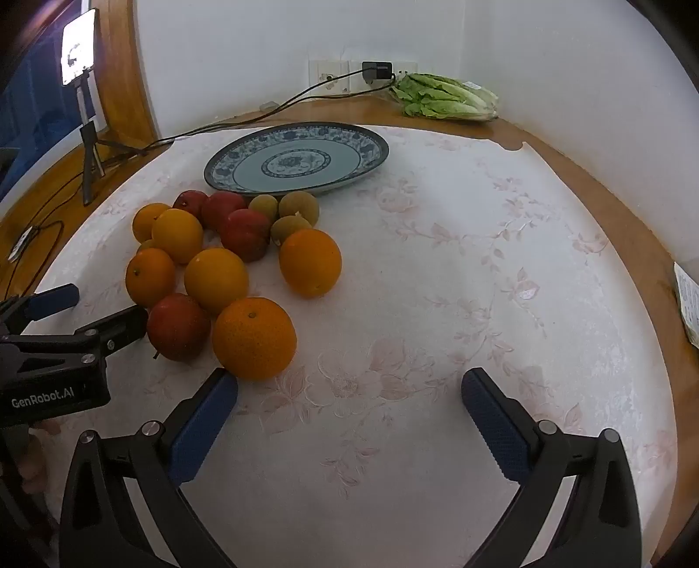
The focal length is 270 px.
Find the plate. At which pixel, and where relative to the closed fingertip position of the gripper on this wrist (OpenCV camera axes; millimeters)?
(371, 149), offset (21, -180, 111)

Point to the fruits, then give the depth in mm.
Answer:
(216, 280), 118 mm

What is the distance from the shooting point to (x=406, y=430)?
0.101m

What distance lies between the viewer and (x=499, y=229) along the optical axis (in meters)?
0.181

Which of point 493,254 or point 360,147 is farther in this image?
point 360,147

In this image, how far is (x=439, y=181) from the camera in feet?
0.733

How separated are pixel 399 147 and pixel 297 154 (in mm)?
115

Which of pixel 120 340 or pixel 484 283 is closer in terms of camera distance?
pixel 120 340

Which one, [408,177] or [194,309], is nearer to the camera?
[194,309]

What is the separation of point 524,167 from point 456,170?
11.8cm

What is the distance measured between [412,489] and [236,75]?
2.080ft

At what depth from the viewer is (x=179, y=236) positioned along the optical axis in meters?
0.139

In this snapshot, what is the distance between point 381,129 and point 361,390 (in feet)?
1.092

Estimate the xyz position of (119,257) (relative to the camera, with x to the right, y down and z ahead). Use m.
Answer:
(-0.197, -0.031, 0.167)

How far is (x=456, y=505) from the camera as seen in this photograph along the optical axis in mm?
79

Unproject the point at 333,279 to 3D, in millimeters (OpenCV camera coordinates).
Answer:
(-8, -7, 132)

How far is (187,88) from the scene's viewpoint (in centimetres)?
33.8

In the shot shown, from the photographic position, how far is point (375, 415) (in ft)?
0.347

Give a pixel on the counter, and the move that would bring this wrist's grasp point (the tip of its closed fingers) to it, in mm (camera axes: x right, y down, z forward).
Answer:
[437,284], offset (49, -42, 20)

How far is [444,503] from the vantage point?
0.080 m
